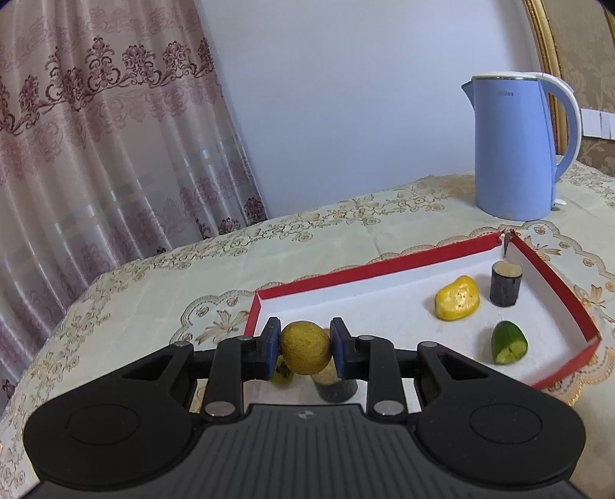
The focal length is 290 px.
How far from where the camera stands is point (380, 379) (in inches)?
2.87

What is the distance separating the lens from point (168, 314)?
1.301 feet

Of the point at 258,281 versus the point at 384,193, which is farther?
the point at 384,193

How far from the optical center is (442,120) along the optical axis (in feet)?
2.996

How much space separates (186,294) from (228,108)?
101.8 centimetres

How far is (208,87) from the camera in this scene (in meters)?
1.064

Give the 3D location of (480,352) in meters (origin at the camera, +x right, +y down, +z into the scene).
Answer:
(0.154, 0.086, 0.209)

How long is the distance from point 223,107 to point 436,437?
133.7 centimetres

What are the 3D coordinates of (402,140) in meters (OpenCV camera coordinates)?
(0.376, -0.444, 1.010)

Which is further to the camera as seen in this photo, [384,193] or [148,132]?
[148,132]

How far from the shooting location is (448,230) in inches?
15.40

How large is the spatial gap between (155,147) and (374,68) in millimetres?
838

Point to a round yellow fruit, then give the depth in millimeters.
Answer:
[306,347], 122 millimeters

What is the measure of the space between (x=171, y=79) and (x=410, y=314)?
1.182 metres

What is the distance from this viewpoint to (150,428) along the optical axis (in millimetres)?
49

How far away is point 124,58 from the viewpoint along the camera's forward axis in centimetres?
66.8

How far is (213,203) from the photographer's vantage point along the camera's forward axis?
1169 mm
